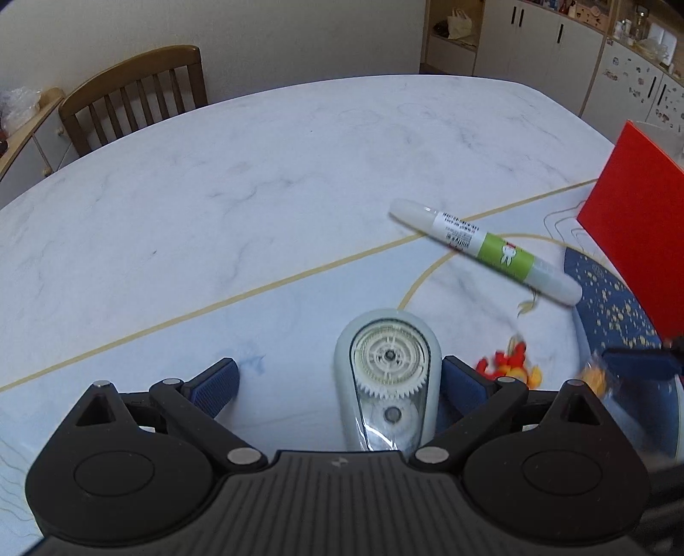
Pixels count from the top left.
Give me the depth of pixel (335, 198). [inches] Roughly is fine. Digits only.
9
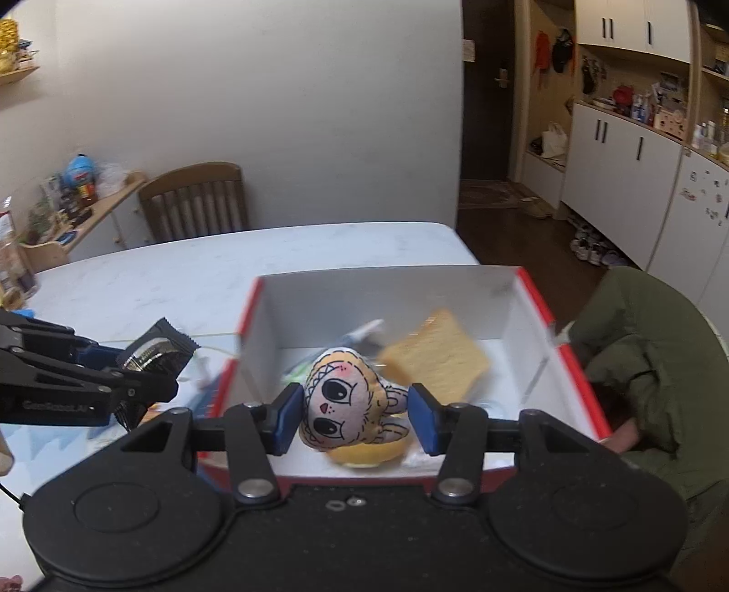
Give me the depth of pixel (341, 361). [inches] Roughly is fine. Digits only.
5
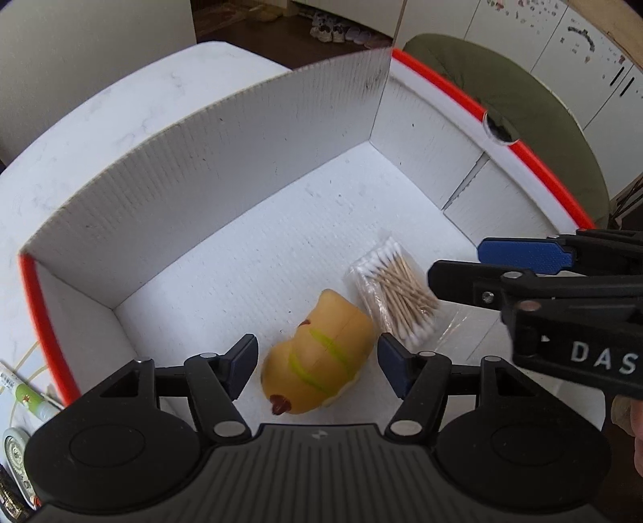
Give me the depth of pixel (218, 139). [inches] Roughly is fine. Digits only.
6
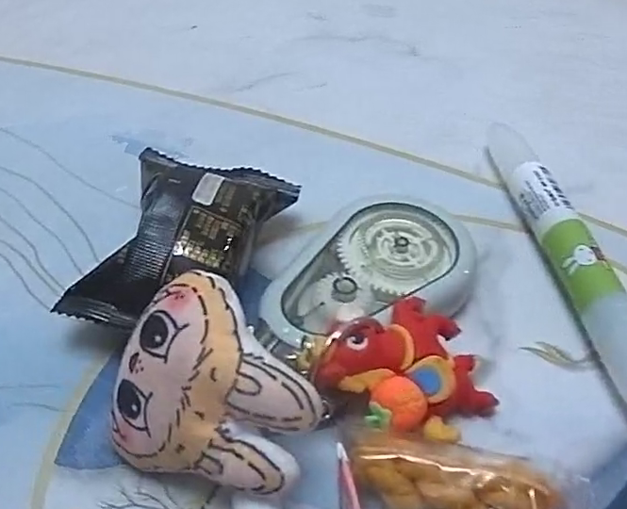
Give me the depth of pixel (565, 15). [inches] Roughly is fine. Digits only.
16
